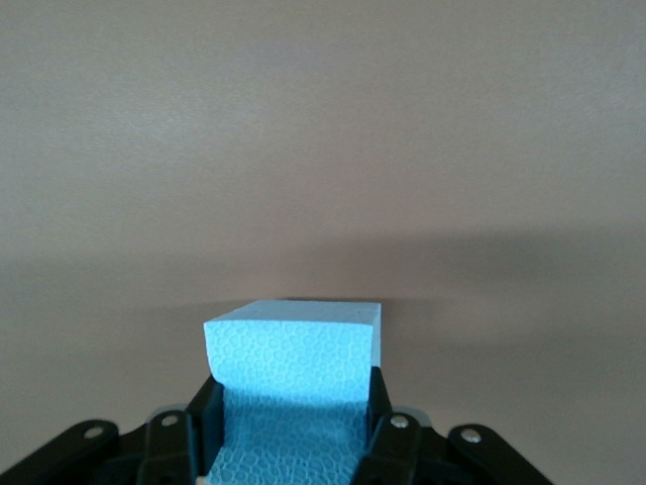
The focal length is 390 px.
Point to a blue block, then give the depth in inches. Answer in JSON.
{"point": [292, 348], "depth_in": 5.1}
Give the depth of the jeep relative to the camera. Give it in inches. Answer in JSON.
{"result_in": null}
